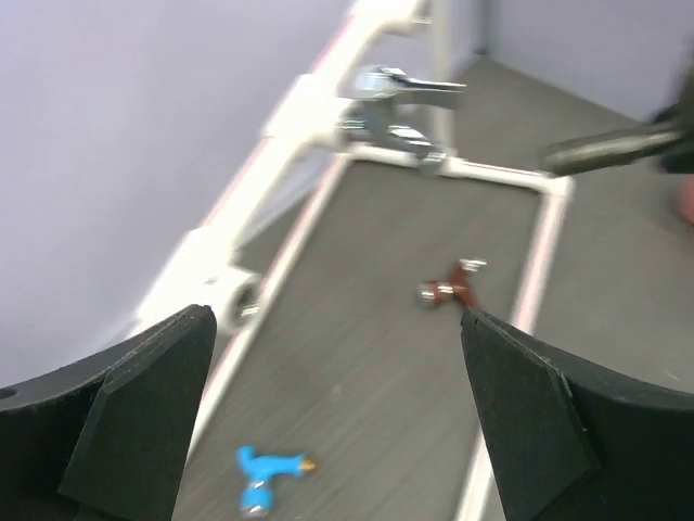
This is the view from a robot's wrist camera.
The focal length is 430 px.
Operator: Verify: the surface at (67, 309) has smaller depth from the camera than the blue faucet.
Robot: No.
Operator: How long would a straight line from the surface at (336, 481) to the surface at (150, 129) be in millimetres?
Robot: Roughly 533 mm.
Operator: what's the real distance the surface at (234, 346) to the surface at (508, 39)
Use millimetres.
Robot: Roughly 812 mm.
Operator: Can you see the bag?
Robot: No.
